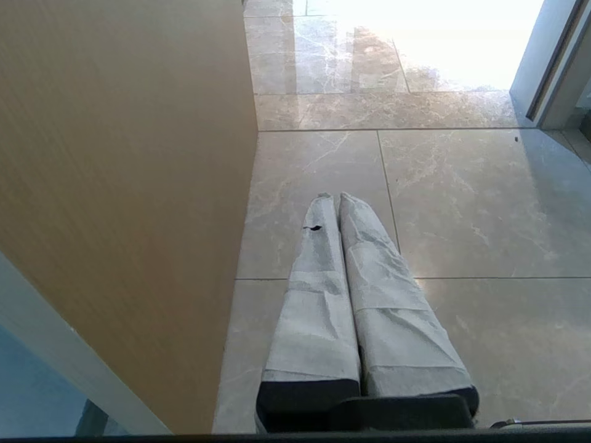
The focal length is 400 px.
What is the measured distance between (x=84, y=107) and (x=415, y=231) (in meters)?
0.856

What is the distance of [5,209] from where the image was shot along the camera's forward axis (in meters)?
0.254

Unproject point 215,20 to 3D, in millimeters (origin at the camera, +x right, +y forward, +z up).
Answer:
(-160, 808, 403)

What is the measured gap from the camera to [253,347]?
83.2 cm

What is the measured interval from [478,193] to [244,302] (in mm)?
719

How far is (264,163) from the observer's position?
125.4cm

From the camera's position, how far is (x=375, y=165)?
1.228 metres

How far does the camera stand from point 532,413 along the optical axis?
71.7 centimetres

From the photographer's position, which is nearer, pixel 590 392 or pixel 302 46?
pixel 590 392

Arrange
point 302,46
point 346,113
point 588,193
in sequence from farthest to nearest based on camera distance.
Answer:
point 302,46 → point 346,113 → point 588,193

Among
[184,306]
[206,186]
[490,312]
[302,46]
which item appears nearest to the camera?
[184,306]

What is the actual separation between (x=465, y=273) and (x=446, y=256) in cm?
6.2

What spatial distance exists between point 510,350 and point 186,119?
0.759 meters

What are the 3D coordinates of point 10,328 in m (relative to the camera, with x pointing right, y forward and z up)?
(-0.223, 0.313, -0.084)

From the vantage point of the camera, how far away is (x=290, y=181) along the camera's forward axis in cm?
118.8

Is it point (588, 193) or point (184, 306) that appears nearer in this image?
point (184, 306)

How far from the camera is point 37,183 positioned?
0.286 metres

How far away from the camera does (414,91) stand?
152.7 cm

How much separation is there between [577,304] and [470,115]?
30.30 inches

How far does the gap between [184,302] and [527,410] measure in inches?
25.43

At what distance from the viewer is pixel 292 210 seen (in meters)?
1.106

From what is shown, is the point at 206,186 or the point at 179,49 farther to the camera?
the point at 206,186

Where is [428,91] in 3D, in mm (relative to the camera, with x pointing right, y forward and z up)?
(506, 1523, 497)
